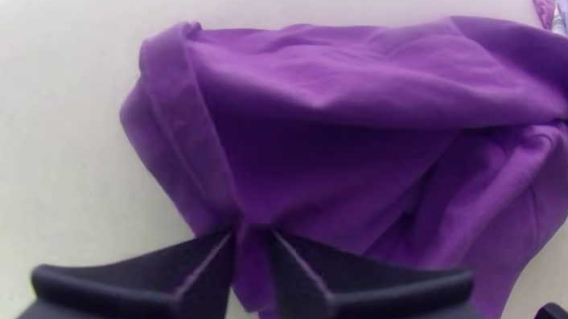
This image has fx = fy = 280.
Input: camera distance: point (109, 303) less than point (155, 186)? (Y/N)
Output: Y.
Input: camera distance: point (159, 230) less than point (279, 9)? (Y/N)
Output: Y.
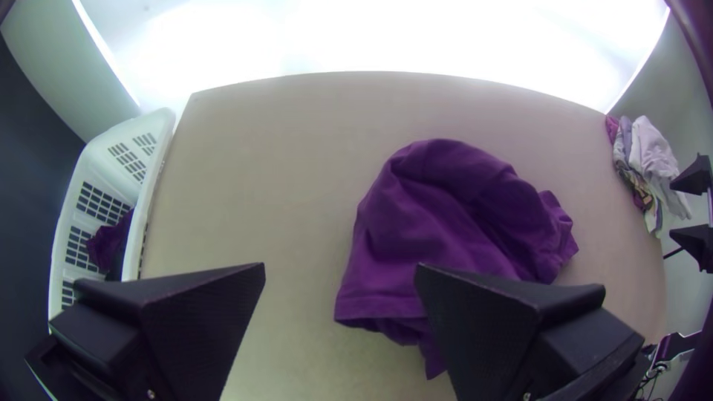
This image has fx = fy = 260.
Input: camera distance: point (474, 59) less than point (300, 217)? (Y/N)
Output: N.
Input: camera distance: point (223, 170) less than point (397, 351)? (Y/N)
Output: N.
